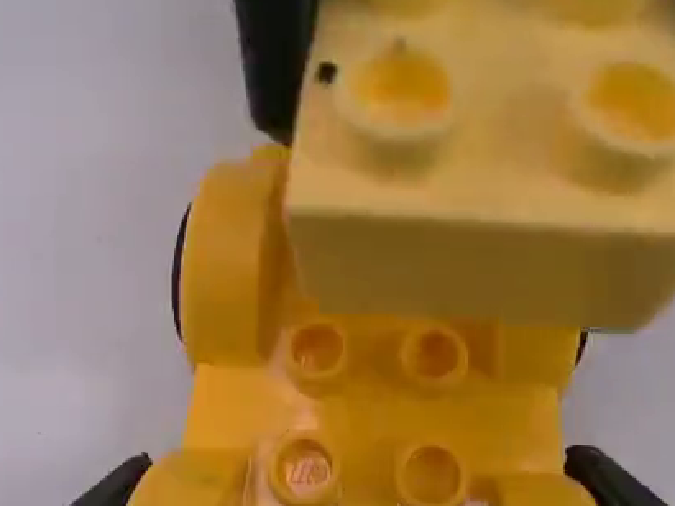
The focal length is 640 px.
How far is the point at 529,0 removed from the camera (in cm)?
5.6

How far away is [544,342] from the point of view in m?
0.09

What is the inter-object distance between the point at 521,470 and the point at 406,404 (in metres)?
0.02

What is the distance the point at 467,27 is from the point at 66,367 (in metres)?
0.10

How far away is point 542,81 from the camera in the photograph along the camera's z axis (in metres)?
0.05

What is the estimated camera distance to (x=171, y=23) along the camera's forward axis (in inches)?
6.61

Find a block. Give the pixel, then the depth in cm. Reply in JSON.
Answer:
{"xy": [509, 250], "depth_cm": 5.1}

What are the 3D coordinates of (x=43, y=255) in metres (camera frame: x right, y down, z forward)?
(-0.060, 0.001, 0.133)

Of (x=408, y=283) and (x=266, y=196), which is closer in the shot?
(x=408, y=283)

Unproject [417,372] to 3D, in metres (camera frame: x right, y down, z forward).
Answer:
(0.011, 0.016, 0.085)

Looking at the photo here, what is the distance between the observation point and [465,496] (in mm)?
76

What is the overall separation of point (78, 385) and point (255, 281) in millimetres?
52

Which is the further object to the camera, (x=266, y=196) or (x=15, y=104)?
(x=15, y=104)

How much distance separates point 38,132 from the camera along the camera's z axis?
15.2 centimetres

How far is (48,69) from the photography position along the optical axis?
0.16 m

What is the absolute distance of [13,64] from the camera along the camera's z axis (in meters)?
0.17

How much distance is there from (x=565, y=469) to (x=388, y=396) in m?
0.03

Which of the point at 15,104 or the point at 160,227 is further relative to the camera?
the point at 15,104
